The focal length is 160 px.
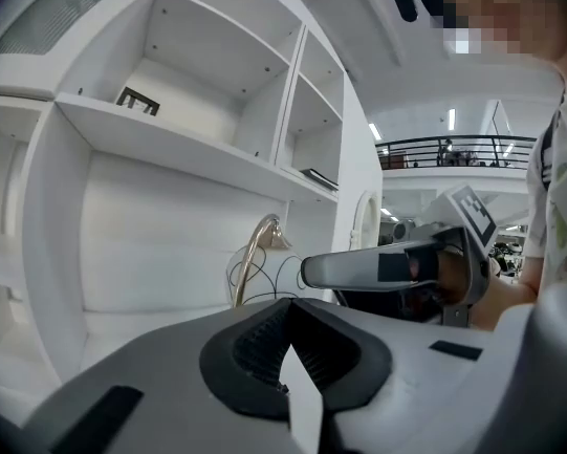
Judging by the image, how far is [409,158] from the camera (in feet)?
10.35

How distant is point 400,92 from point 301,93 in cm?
522.9

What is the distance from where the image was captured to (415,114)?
10.299ft

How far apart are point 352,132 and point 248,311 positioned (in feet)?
4.66

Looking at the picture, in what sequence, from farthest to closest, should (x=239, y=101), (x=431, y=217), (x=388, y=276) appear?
(x=239, y=101) → (x=431, y=217) → (x=388, y=276)

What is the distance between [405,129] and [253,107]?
18.423 feet

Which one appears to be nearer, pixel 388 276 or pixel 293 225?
pixel 388 276

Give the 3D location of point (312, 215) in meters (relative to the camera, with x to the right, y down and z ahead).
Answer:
(0.111, -0.044, 0.590)

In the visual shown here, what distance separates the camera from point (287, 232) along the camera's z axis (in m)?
0.67

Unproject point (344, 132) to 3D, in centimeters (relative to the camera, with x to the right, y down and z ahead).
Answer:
(22.9, -35.8, 52.0)

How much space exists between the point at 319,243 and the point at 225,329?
517 mm

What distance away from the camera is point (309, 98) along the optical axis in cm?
42.4

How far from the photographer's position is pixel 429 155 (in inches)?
111.06

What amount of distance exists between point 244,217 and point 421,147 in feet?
15.51

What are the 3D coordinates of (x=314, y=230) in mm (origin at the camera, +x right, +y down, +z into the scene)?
(116, 12, 577)

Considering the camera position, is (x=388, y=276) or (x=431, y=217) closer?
(x=388, y=276)

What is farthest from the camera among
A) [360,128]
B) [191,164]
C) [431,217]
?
[360,128]

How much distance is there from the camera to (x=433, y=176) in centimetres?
235.2

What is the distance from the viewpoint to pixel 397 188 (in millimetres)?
2897

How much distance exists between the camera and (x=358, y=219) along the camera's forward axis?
1256mm

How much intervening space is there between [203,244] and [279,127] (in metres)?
0.40

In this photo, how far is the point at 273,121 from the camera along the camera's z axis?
326mm

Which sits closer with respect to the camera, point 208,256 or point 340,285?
point 340,285
